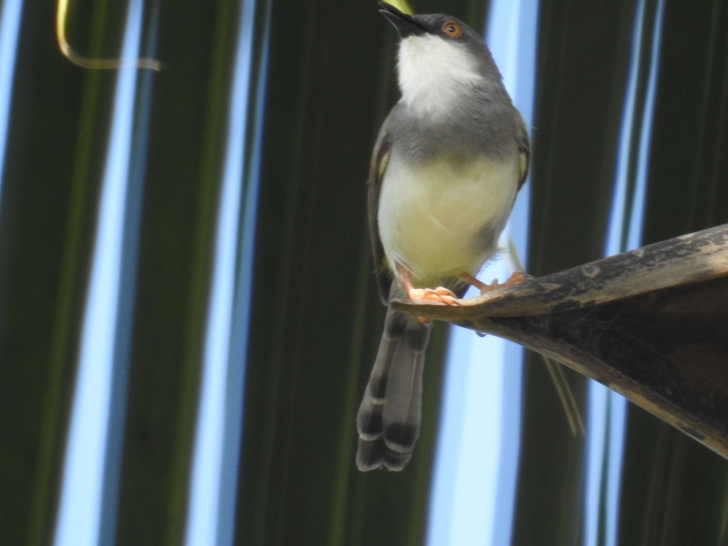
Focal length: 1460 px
Measure the width of the bird seen at (434, 206) from the image. Answer in a sentence.
Answer: I'd say 3.3cm.
Let me know the depth of the bird seen at (434, 206). Answer in a sentence.
Answer: It's roughly 34.6cm from the lens.
